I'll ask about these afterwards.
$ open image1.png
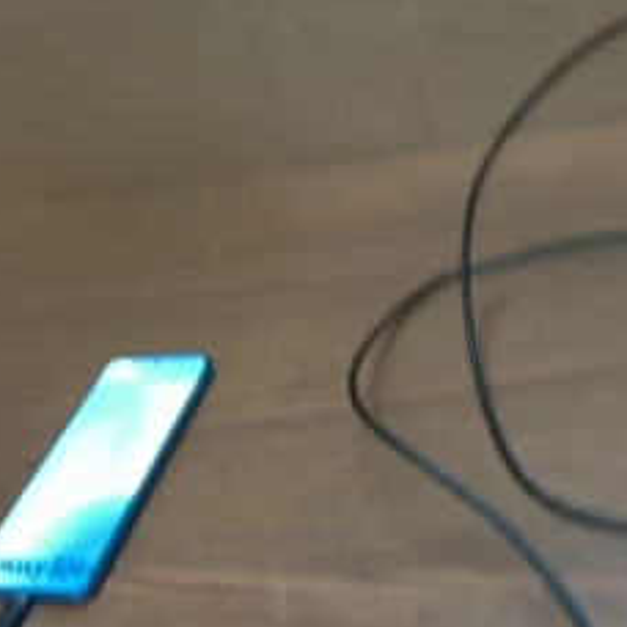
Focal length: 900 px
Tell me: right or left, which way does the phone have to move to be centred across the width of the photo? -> Right.
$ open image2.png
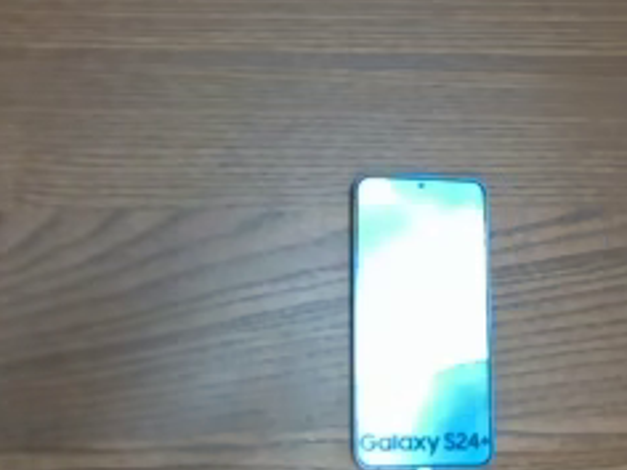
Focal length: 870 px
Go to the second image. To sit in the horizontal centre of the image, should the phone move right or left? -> Left.
